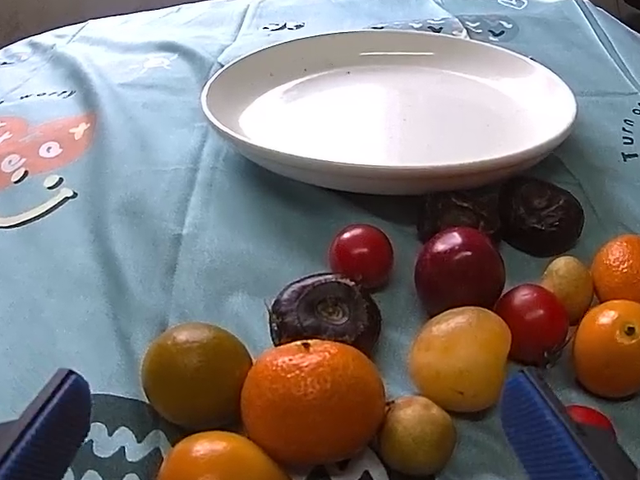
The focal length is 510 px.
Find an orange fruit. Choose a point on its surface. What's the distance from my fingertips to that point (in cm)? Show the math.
Where the fingertips would meet: at (293, 360), depth ≈ 13.1 cm
Orange fruit: at (315, 397), depth ≈ 14.3 cm
Forward = object depth − fingertip depth = 14.3 − 13.1 = 1.2 cm
Right of the fingertips ≈ 0.6 cm
Down from the fingertips ≈ 1.5 cm
Total distance = √(forward² + right² + down²) = √(1.2² + 0.6² + 1.5²) = 2.0 cm
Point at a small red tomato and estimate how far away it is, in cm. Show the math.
Position in the image: (360, 252)
Edges: (334, 239), (391, 268)
Size in pixels = √((391 − 334)² + (268 − 239)²) = 64 px
True size ≈ 2.8 cm
Distance = focal length × true size ÷ size in pixels = 510 × 2.8 ÷ 64 = 22.3 cm
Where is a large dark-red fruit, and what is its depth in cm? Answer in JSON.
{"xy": [460, 267], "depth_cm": 19.1}
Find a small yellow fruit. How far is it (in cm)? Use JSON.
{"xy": [415, 442], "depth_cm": 14.2}
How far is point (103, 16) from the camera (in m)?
1.056
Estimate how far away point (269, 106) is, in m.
0.365
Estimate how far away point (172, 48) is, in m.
0.474
